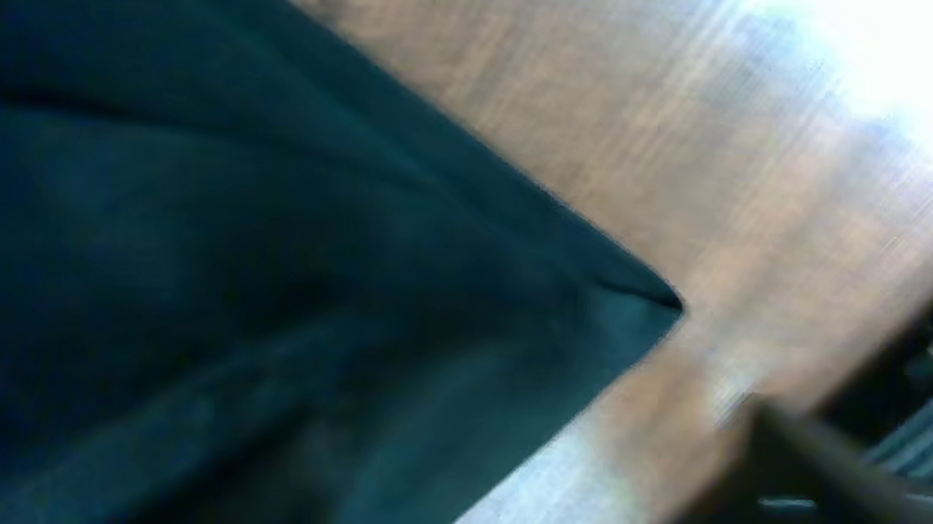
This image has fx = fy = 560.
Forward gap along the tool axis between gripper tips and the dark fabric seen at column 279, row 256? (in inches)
1.0 inches
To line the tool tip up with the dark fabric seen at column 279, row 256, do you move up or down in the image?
Up
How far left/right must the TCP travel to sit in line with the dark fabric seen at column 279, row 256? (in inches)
Left 2.0 inches
